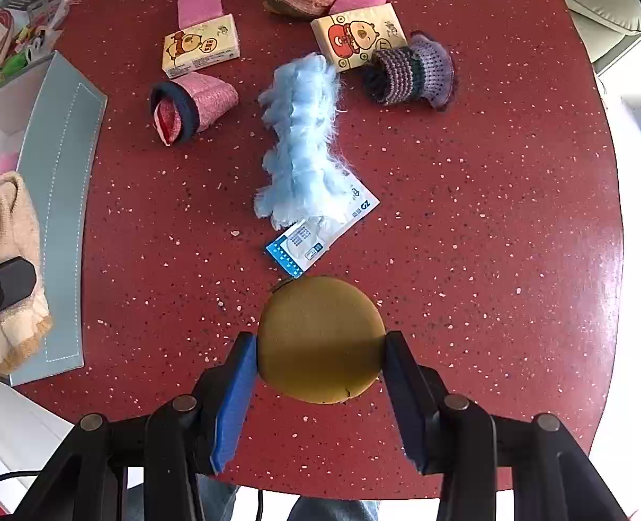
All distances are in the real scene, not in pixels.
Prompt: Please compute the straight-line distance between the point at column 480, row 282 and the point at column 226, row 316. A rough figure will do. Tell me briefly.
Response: Close to 0.21 m.

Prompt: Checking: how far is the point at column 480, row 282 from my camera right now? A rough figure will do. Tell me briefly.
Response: 0.24 m.

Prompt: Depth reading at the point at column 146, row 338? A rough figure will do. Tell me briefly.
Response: Looks like 0.25 m.

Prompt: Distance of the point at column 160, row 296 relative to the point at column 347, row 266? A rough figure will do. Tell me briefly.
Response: Somewhere around 0.16 m.

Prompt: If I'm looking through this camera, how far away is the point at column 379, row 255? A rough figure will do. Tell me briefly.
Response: Depth: 0.25 m.

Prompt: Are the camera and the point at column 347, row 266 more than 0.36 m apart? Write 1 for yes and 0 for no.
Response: 0

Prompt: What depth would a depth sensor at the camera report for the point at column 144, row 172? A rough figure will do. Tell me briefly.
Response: 0.26 m.

